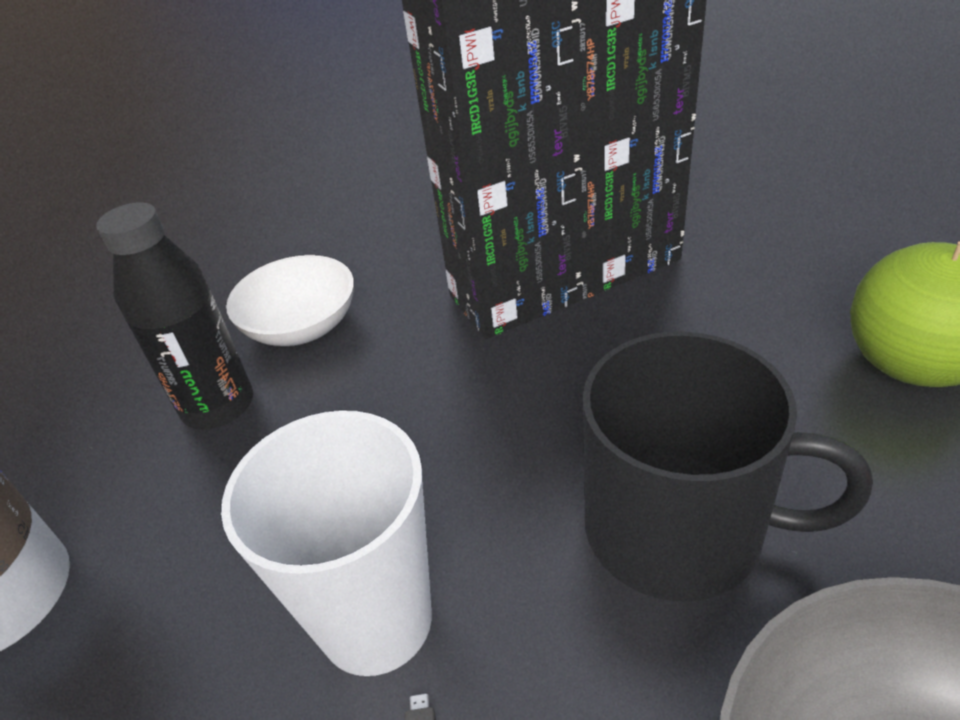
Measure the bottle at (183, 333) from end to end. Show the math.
Actual size ≈ 14.2 cm
Endpoints: (116, 208), (231, 421)
Size in the image = √((231 − 116)² + (421 − 208)²) = 242 px
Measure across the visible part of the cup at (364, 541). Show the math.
Actual size ≈ 11.1 cm
Endpoints: (272, 434), (430, 619)
Size in the image = √((430 − 272)² + (619 − 434)²) = 243 px
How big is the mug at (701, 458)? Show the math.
Actual size ≈ 11.5 cm
Endpoints: (632, 340), (759, 556)
Size in the image = √((759 − 632)² + (556 − 340)²) = 251 px
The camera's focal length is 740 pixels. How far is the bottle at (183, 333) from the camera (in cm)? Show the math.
Distance = focal length × actual size ÷ size in the image = 740 × 14.2 ÷ 242 = 43.4 cm
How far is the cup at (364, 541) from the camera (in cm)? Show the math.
Distance = focal length × actual size ÷ size in the image = 740 × 11.1 ÷ 243 = 33.8 cm
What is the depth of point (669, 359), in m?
0.36
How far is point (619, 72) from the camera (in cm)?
42.3
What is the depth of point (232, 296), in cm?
51.7
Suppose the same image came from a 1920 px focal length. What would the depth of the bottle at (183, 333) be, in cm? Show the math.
Distance = focal length × actual size ÷ size in the image = 1920 × 14.2 ÷ 242 = 112.7 cm
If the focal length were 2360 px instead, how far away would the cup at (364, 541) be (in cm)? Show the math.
Distance = focal length × actual size ÷ size in the image = 2360 × 11.1 ÷ 243 = 107.8 cm
